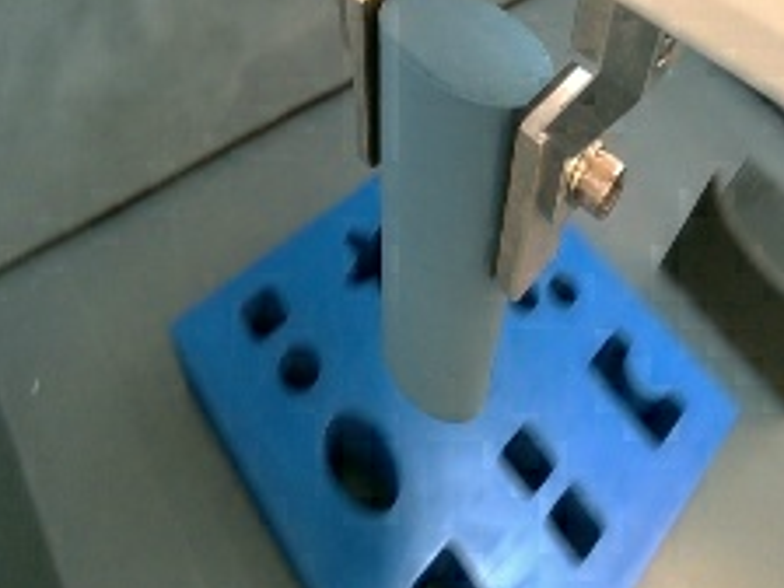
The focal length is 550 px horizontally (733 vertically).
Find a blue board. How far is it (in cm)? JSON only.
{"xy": [467, 575], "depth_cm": 25.7}
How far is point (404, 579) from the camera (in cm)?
24.8
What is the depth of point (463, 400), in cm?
17.1
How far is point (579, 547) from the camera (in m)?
0.289
